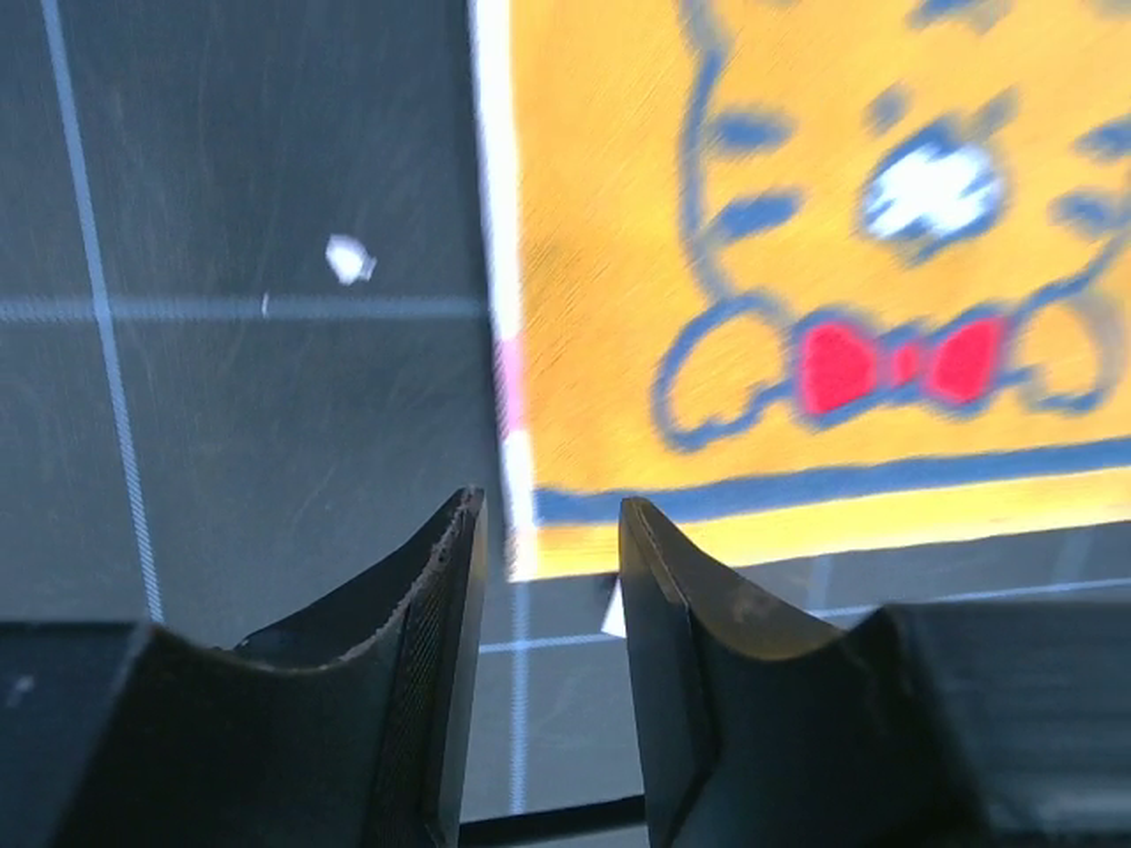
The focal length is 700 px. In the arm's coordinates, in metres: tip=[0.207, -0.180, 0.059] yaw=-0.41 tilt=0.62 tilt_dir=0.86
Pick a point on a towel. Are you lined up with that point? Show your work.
Towel: at (806, 239)
Going straight down, the gripper lands at: (516, 443)
Offset right in the picture ≈ 0.081 m
Offset up in the picture ≈ 0.056 m
Picture right, in the arm's axes = (cos(yaw), sin(yaw)) = (cos(-0.41), sin(-0.41)) = (0.917, -0.399)
Picture up, in the arm's axes = (-sin(yaw), cos(yaw)) = (0.399, 0.917)
Move = offset right × picture right + offset up × picture up = 0.081 × (0.917, -0.399) + 0.056 × (0.399, 0.917) = (0.097, 0.019) m
Goal = tip + move = (0.207, -0.180) + (0.097, 0.019) = (0.304, -0.161) m
Distance to move = √(0.097² + 0.019²) = 0.099 m
Lined up (within 0.02 m)? 0.099 ≥ 0.02, so no
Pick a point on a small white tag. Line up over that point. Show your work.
Small white tag: at (610, 628)
Going straight down, the gripper lands at: (516, 443)
Offset right in the picture ≈ 0.030 m
Offset up in the picture ≈ -0.067 m
Picture right, in the arm's axes = (cos(yaw), sin(yaw)) = (cos(-0.41), sin(-0.41)) = (0.917, -0.399)
Picture up, in the arm's axes = (-sin(yaw), cos(yaw)) = (0.399, 0.917)
Move = offset right × picture right + offset up × picture up = 0.030 × (0.917, -0.399) + (-0.067) × (0.399, 0.917) = (0.001, -0.073) m
Goal = tip + move = (0.207, -0.180) + (0.001, -0.073) = (0.208, -0.253) m
Distance to move = √(0.001² + (-0.073)²) = 0.073 m
Lined up before the move (within 0.02 m)? 0.073 ≥ 0.02, so no
